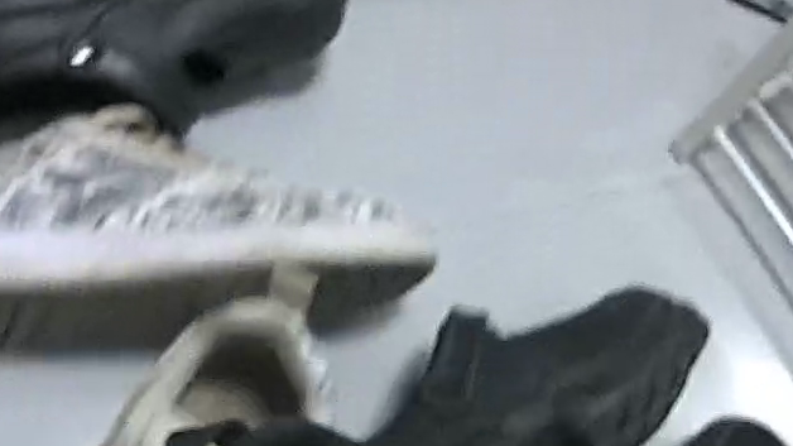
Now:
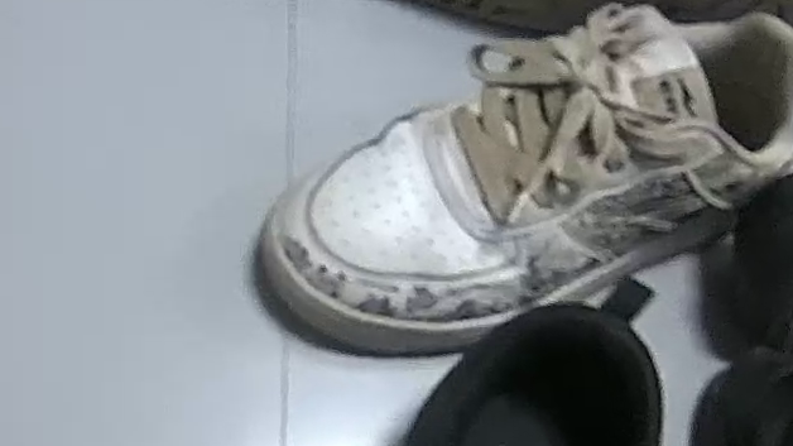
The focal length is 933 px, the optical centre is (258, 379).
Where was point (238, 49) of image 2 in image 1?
out of view
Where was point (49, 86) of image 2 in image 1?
out of view
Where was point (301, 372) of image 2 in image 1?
out of view
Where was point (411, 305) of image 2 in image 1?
out of view
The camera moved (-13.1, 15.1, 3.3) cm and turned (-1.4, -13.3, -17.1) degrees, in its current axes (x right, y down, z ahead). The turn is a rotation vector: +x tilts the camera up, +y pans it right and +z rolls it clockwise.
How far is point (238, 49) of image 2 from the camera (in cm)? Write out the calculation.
In image 1: out of view, so can't triangulate
Depth ~ 48.2 cm
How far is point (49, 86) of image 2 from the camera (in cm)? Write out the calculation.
In image 1: out of view, so can't triangulate
Depth ~ 47.1 cm
